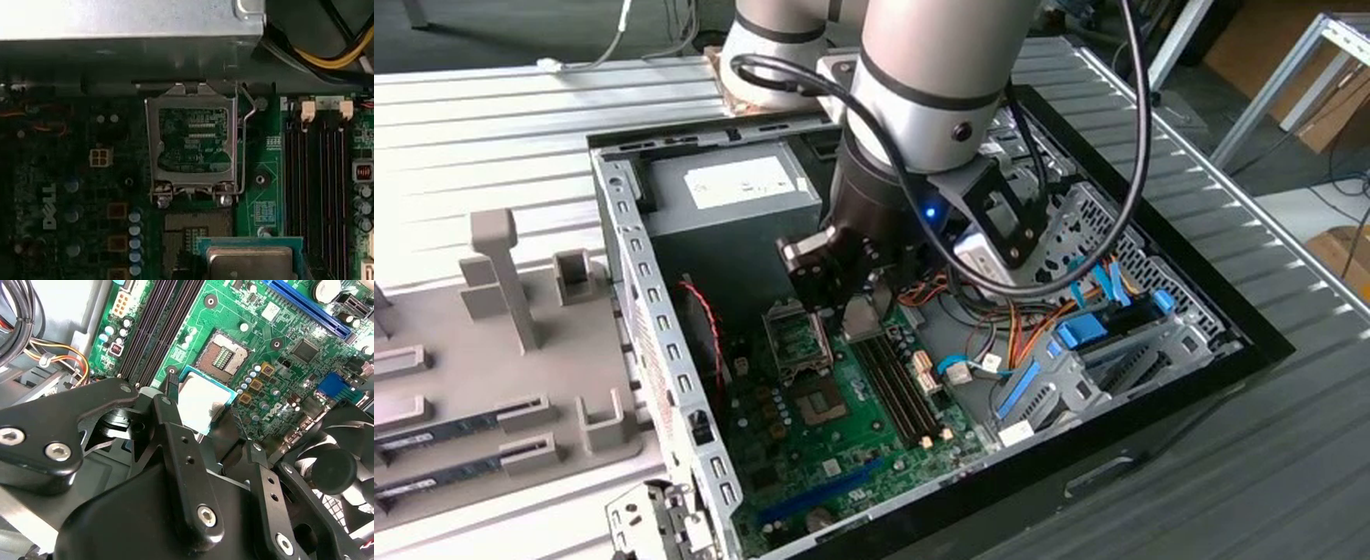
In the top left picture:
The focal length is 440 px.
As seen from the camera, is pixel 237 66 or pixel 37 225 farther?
pixel 37 225

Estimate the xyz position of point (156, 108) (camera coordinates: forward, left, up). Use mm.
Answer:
(229, 16, 17)

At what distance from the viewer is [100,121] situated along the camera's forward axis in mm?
244

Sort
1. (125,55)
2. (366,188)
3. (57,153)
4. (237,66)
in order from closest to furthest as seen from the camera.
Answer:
1. (125,55)
2. (237,66)
3. (366,188)
4. (57,153)

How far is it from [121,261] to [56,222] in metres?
0.04

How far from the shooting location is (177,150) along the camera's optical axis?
25.3cm

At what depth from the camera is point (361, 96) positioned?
0.24 metres

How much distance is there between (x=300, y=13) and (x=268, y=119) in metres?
0.07

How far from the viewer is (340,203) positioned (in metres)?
0.24

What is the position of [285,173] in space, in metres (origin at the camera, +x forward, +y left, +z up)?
(0.246, -0.056, -0.019)

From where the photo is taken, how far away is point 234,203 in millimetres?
253

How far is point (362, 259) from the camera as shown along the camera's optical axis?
0.809 feet

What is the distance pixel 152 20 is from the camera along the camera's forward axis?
109 millimetres

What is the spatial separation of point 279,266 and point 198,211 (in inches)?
3.94

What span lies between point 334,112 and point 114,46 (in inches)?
6.16

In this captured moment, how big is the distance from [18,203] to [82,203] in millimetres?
37

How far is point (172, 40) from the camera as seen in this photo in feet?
0.37

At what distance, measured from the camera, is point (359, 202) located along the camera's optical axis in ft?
0.79

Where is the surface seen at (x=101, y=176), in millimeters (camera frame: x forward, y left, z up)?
(256, 48, -21)

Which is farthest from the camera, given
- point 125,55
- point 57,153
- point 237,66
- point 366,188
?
point 57,153

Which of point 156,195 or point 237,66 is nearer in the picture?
point 237,66

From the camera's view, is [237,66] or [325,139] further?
[325,139]

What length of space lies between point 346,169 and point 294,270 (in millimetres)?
105
